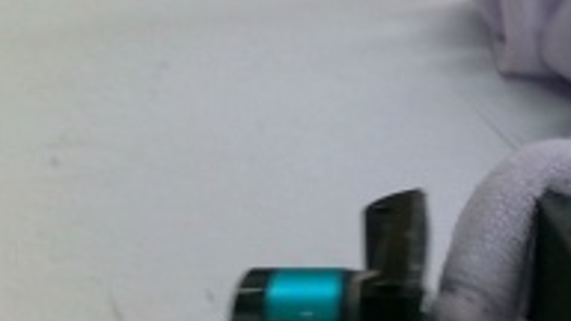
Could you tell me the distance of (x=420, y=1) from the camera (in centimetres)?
31.4

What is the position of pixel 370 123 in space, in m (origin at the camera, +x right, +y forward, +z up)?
(0.031, 0.237, 0.014)

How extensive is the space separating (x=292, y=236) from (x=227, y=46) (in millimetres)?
107

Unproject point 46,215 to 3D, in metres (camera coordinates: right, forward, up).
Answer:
(-0.065, 0.196, -0.016)

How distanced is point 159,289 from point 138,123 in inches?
2.86

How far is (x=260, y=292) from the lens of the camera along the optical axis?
86 millimetres

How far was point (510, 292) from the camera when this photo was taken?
0.100 m

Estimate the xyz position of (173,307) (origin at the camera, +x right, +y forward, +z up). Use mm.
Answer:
(-28, 171, -38)

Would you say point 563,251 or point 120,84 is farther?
point 120,84

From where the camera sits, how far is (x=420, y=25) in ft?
0.972

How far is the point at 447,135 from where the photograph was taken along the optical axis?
233 mm

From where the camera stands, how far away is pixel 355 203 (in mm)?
204

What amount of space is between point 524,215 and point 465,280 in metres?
0.015

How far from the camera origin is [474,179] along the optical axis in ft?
0.706

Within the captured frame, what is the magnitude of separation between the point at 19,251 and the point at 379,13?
0.187m

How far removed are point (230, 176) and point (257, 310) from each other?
0.422 feet

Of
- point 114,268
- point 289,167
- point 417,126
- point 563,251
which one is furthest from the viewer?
point 417,126

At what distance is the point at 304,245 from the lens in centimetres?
18.9

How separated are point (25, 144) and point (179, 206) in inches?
2.17

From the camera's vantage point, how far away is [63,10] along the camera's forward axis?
0.283 m

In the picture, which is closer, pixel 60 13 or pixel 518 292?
pixel 518 292

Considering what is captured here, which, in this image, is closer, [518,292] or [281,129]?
[518,292]

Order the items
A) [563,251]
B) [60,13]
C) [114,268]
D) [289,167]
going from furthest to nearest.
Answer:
1. [60,13]
2. [289,167]
3. [114,268]
4. [563,251]
